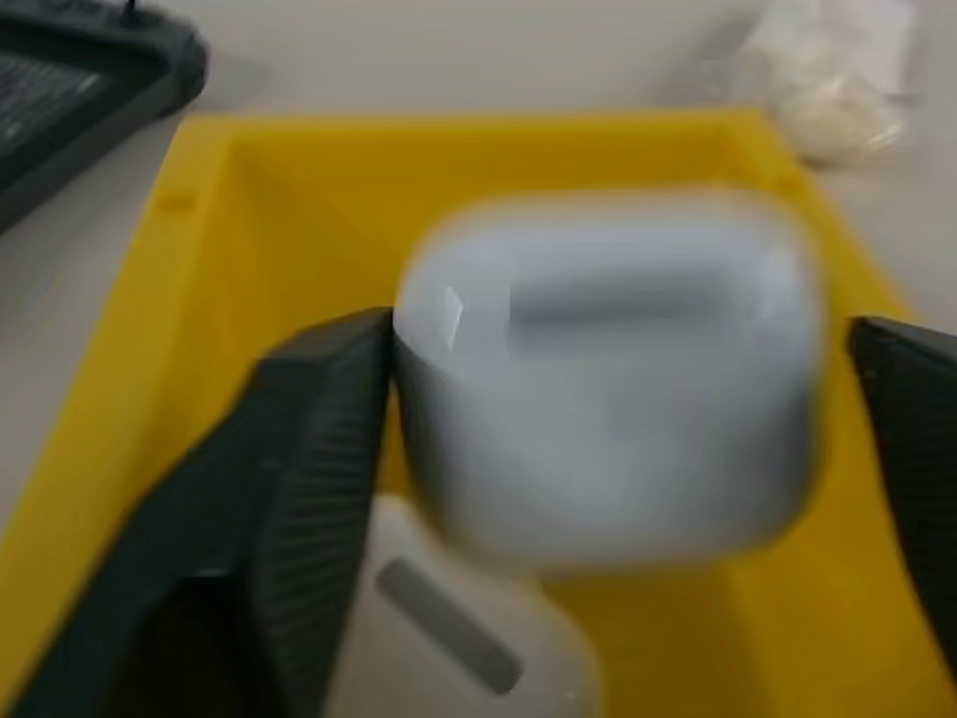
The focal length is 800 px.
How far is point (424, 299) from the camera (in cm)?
9.2
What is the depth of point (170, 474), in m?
0.063
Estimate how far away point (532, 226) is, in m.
0.091
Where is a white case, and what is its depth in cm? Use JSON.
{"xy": [611, 376], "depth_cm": 8.7}
